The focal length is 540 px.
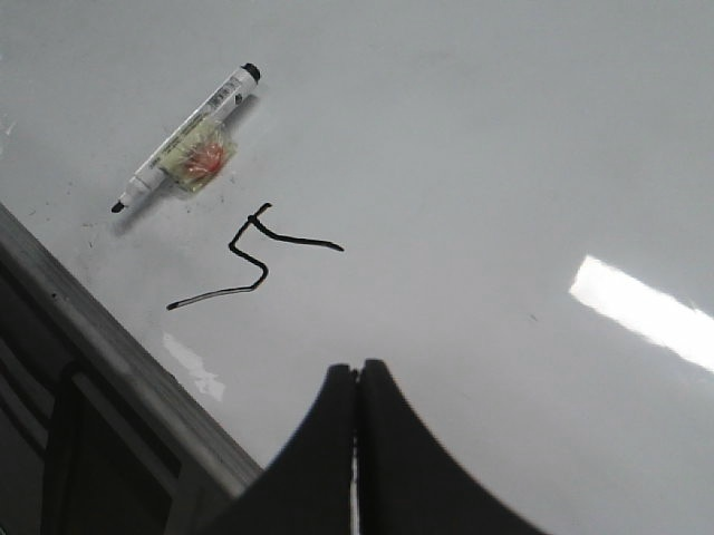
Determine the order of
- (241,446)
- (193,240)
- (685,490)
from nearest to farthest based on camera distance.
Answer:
(685,490) → (241,446) → (193,240)

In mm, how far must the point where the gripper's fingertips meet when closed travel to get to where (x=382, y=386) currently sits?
20

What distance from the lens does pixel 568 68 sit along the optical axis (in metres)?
0.332

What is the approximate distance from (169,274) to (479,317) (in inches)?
7.47

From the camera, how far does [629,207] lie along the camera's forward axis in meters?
0.285

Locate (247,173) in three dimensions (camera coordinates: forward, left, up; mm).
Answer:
(361, 75, 55)

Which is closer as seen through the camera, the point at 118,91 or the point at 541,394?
the point at 541,394

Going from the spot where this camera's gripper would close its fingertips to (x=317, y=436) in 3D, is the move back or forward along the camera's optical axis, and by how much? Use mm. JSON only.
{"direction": "back", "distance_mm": 35}

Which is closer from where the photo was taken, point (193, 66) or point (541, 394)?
point (541, 394)

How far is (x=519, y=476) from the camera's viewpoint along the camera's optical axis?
244 mm

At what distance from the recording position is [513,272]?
0.285 meters

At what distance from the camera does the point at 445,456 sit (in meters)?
0.078

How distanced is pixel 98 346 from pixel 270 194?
0.134m

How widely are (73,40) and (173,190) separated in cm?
21.3

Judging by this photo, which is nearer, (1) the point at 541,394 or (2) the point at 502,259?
(1) the point at 541,394

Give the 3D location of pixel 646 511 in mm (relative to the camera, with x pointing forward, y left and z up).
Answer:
(227, -117, -105)

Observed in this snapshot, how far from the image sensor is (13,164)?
0.418 m

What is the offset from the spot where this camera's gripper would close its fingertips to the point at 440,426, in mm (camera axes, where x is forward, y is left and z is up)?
(144, -37, -50)

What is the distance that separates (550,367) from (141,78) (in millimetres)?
365

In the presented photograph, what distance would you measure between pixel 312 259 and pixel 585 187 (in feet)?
0.510

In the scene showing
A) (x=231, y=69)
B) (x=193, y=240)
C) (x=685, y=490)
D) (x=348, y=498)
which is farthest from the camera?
(x=231, y=69)

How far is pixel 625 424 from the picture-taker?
0.797ft

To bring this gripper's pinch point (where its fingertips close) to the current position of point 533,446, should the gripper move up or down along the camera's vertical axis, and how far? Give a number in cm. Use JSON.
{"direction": "down", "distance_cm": 5.4}

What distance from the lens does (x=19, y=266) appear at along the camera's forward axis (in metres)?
0.362

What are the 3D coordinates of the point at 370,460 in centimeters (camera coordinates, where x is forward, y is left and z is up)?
(8.2, -0.1, -3.1)

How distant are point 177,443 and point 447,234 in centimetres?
18.2

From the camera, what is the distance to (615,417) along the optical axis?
0.245 meters
